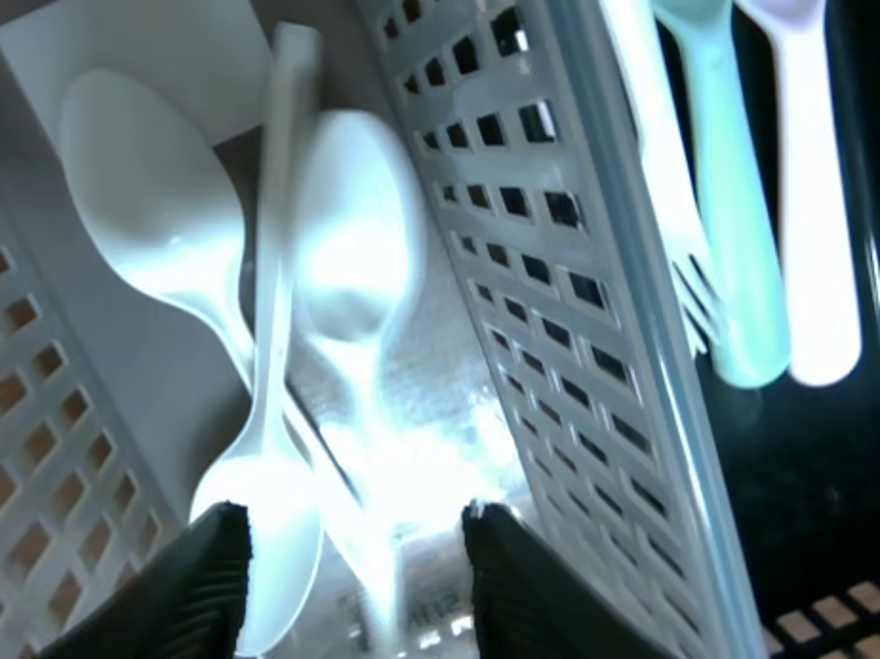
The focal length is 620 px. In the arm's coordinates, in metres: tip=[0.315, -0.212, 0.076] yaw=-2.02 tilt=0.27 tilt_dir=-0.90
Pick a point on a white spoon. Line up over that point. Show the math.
White spoon: at (810, 250)
Going straight down, the gripper lands at: (313, 371)
Error right in the picture: about 0.139 m
Error up in the picture: about 0.036 m
Picture right, in the arm's axes = (cos(yaw), sin(yaw)) = (cos(-2.02), sin(-2.02)) = (-0.434, -0.901)
Picture up, in the arm's axes = (-sin(yaw), cos(yaw)) = (0.901, -0.434)
Move = error right * picture right + error up * picture up = 0.139 * (-0.434, -0.901) + 0.036 * (0.901, -0.434) = (-0.028, -0.141) m
Goal = tip + move = (0.315, -0.212) + (-0.028, -0.141) = (0.287, -0.353) m
Length of the move = sqrt((-0.028)^2 + (-0.141)^2) = 0.144 m
Lined up before the move (within 0.02 m)? 0.144 >= 0.02, so no
